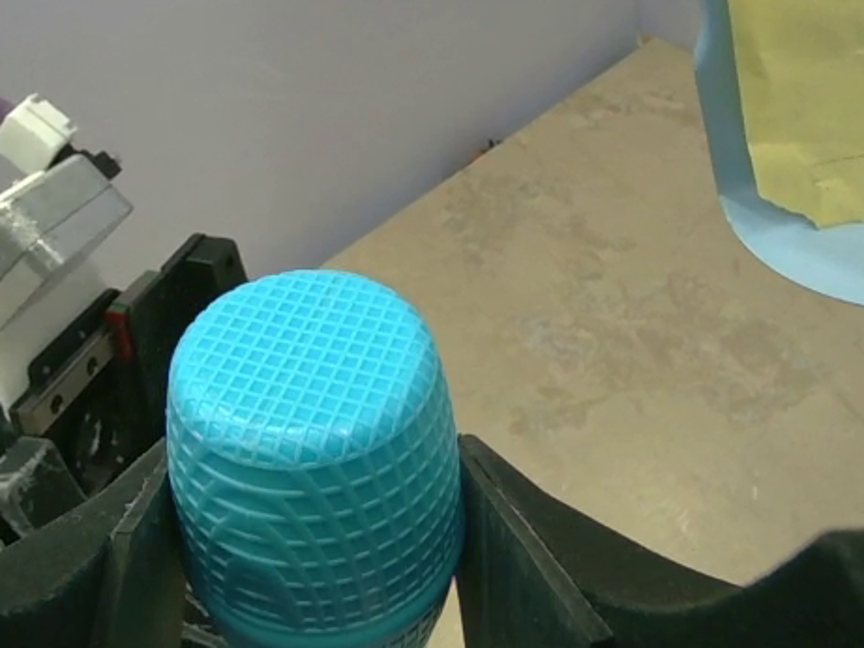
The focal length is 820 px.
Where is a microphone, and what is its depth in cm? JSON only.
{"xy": [313, 457], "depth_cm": 9.7}
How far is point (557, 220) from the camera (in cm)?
75.3
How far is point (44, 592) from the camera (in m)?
0.070
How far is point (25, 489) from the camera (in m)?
0.210
